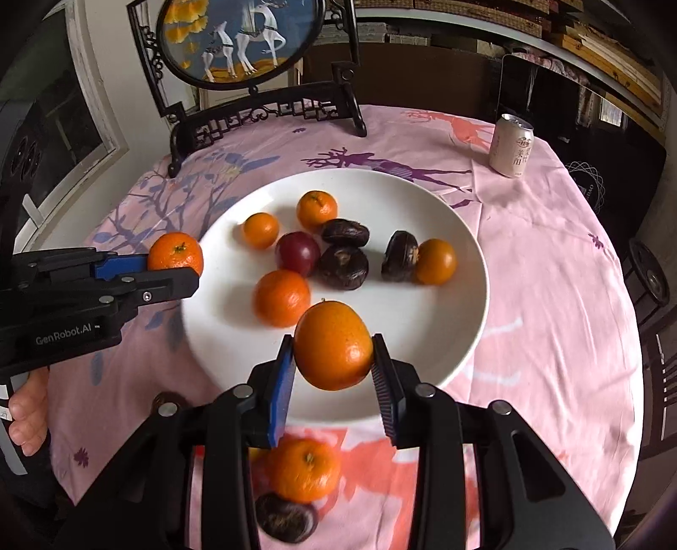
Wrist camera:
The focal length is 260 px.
Input: Depth difference? the surface at (470,121) vs. the surface at (443,350). Report lengths in centimetres. Number only.
Output: 28.6
Input: Depth estimate for the surface at (185,231), please. Report lengths in centimetres. Number only.
Output: 29.8
Input: For this image, determine the depth of the surface at (452,329). Report lengths in centimetres. Number only.
Output: 17.2
Input: Given the surface at (448,316) and the surface at (256,104), return the one closer to the camera.
Output: surface at (448,316)
Input: Report the depth value at the surface at (460,104). Report lengths in centimetres. Number only.
Output: 78.6
Input: Give the 3D distance separating the surface at (185,231) and the surface at (460,104). Report lengths in centimetres. Number only.
Output: 106.1
